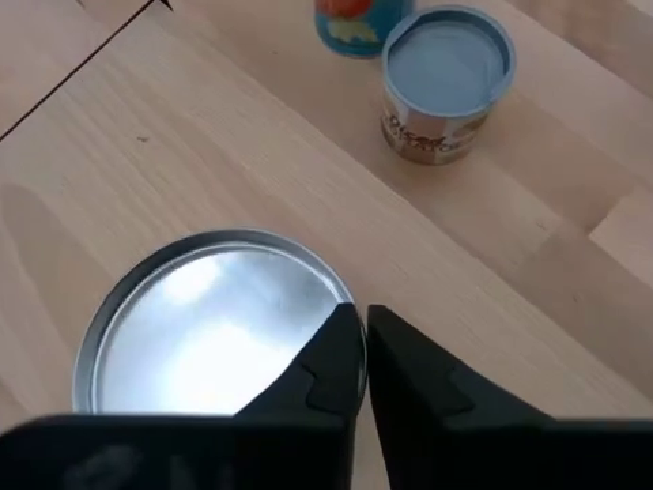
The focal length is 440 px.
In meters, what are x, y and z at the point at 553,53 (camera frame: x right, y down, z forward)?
(0.141, -0.119, 0.272)

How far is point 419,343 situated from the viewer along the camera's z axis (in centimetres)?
7.8

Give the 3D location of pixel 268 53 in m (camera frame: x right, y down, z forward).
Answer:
(-0.038, -0.127, 0.290)

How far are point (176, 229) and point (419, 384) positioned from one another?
0.589ft

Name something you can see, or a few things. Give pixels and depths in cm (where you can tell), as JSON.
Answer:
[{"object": "silver lid", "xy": [214, 334]}, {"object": "blue-topped can", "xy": [445, 79], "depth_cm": 21.6}]

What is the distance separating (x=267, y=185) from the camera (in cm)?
22.0

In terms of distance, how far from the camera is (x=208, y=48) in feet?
0.80

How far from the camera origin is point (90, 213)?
0.734ft

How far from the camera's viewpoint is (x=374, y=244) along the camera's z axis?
0.681 feet

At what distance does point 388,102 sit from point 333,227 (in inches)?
2.93

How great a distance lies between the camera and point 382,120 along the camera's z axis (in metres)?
0.26

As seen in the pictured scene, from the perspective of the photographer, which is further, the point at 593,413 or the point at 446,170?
the point at 446,170

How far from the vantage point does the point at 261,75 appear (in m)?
0.29

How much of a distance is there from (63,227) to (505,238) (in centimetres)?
23.7

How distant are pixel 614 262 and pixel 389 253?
131 millimetres

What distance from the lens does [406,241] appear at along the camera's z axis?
20.7cm

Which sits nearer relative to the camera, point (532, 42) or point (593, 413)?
point (593, 413)

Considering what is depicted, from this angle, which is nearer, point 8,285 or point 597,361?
point 597,361
